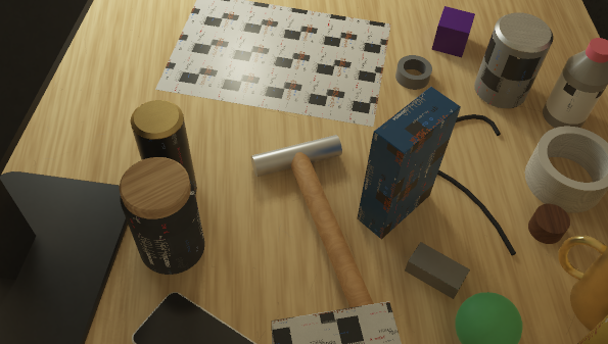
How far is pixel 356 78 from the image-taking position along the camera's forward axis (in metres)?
0.870

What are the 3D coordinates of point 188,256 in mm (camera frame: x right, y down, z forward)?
(-123, 90, 659)

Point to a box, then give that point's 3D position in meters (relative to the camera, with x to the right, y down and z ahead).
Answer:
[406,160], at (0.100, -0.011, 0.602)

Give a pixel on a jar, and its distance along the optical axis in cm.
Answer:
(162,214), 58.5 cm

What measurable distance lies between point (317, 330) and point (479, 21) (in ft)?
2.149

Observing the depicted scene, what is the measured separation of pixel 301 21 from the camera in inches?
36.88

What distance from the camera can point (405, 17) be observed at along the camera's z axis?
37.47 inches

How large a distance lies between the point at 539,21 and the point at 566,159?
181 mm

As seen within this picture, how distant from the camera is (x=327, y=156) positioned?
30.22 inches

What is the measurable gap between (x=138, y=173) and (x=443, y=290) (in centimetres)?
34.5

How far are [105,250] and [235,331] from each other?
173mm

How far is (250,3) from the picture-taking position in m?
0.958

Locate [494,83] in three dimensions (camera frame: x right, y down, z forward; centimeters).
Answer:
(25.2, -11.8, 81.4)

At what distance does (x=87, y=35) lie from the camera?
903mm

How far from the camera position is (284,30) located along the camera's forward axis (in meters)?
0.924

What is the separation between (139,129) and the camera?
2.059ft
